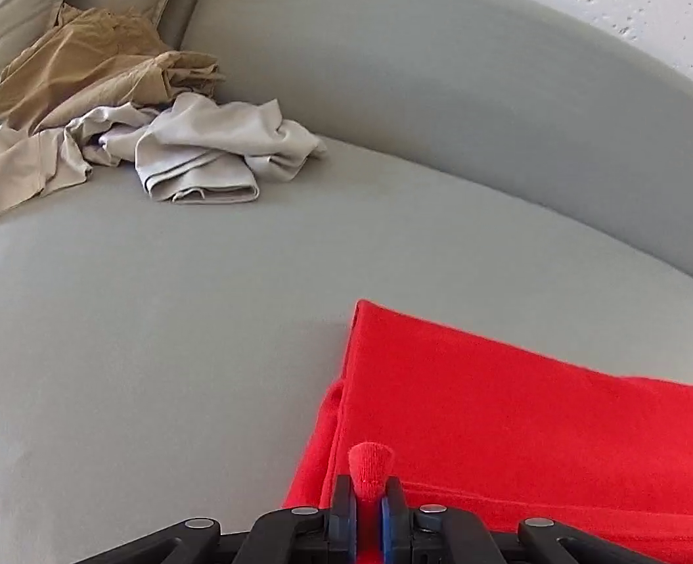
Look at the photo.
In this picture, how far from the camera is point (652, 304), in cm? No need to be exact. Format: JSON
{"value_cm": 45}
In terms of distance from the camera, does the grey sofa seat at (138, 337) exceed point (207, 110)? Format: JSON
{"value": false}
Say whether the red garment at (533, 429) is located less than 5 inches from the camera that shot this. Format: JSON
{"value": false}
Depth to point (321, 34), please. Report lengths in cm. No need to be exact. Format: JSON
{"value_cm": 60}
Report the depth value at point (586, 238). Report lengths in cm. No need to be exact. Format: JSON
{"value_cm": 53}
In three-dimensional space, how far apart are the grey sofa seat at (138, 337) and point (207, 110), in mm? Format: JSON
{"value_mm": 284}
